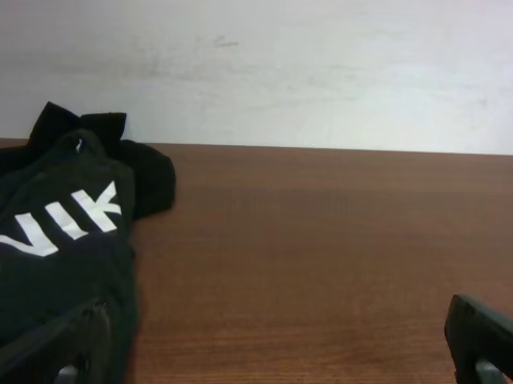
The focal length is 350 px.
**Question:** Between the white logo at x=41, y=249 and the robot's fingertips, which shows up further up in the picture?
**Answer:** the white logo at x=41, y=249

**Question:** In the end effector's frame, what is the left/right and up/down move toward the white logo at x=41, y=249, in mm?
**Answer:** left by 231, down by 123

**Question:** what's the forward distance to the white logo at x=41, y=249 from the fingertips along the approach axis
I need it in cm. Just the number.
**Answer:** 20.2

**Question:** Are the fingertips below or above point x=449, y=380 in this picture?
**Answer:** above

